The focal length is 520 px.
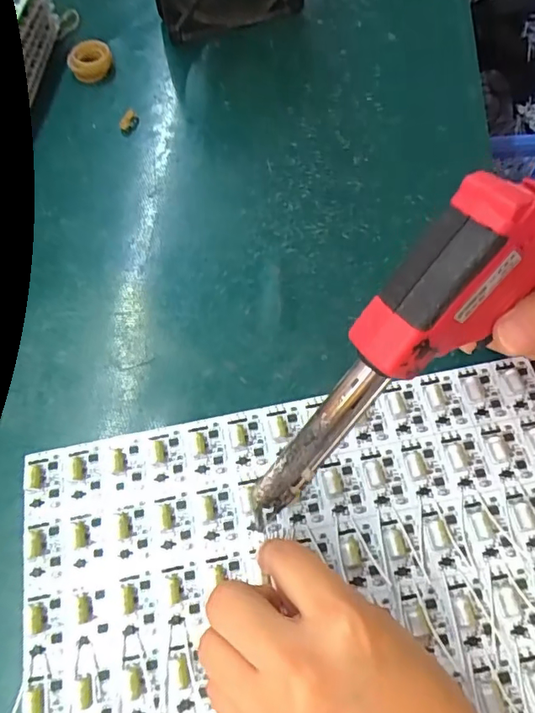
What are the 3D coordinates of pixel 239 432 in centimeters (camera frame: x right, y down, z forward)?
(-1.5, 4.2, 28.5)

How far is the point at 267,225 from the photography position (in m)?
0.35

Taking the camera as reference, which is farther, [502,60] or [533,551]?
[502,60]

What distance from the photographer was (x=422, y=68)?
1.346 feet

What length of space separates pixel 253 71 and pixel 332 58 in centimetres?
6.6

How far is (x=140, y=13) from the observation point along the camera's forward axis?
0.46 m

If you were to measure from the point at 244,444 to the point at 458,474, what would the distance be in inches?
4.55

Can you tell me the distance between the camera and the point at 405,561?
25.9 cm

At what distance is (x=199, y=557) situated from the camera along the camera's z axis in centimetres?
26.4

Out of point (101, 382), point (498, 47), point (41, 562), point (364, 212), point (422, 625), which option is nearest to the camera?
point (422, 625)

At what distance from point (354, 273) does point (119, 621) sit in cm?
23.8

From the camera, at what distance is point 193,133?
15.61 inches

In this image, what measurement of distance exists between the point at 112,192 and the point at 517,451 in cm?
31.0

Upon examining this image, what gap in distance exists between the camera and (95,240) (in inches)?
13.93

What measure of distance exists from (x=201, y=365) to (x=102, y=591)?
13.2 cm

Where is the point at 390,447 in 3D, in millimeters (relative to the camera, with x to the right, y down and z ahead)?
(67, 50, 285)

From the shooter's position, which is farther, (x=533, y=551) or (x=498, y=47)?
(x=498, y=47)

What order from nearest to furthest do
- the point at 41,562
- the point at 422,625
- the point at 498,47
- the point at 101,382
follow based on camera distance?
the point at 422,625, the point at 41,562, the point at 101,382, the point at 498,47

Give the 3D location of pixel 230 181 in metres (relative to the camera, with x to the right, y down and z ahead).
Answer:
(-0.027, -0.128, 0.378)

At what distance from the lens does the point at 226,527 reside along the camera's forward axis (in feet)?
0.89

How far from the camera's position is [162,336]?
0.32 metres

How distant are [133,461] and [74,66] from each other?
1.066 feet
